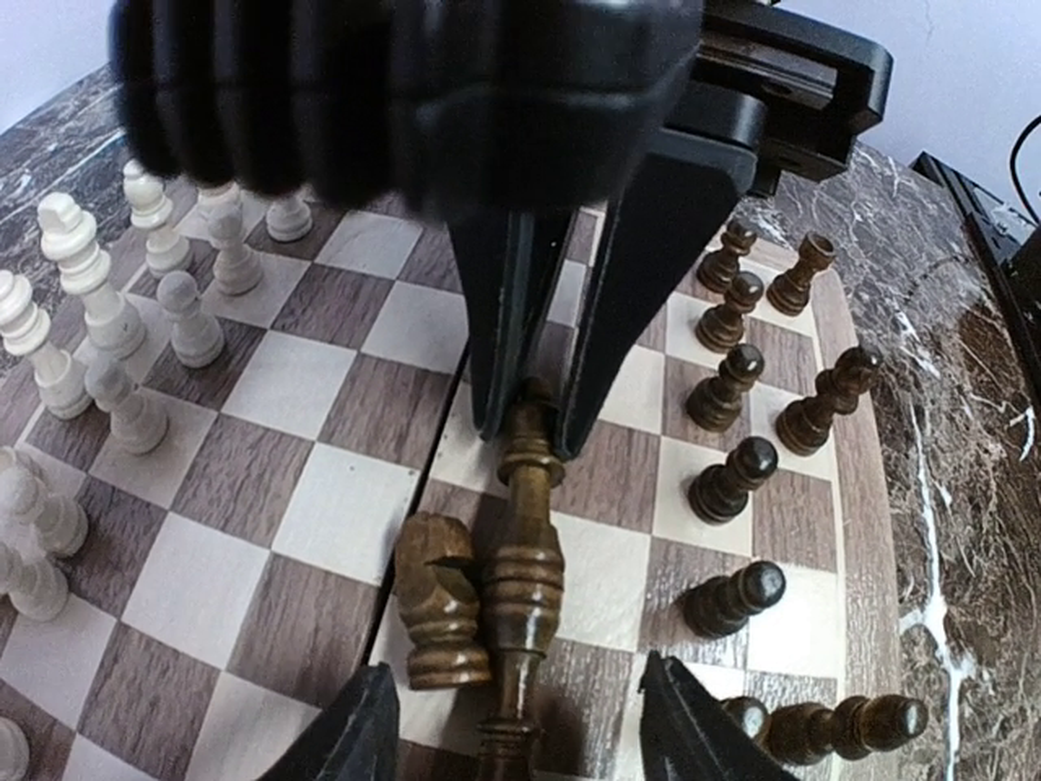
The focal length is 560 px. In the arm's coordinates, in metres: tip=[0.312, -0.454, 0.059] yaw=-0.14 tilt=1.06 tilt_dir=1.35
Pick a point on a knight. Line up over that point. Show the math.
Knight: at (441, 601)
Going straight down, the gripper lands at: (514, 693)
Offset right in the picture: about -0.015 m
Offset up in the picture: about 0.018 m
Picture right, in the arm's axes = (cos(yaw), sin(yaw)) = (cos(-0.14), sin(-0.14)) = (0.990, -0.140)
Picture up, in the arm's axes = (-sin(yaw), cos(yaw)) = (0.140, 0.990)
Move = offset right * picture right + offset up * picture up = -0.015 * (0.990, -0.140) + 0.018 * (0.140, 0.990) = (-0.012, 0.020) m
Target = tip + move = (0.312, -0.454) + (-0.012, 0.020) = (0.300, -0.434) m
Length of the move = sqrt((-0.012)^2 + 0.020^2) = 0.023 m
Lined up before moving (within 0.02 m)? 0.023 >= 0.02, so no
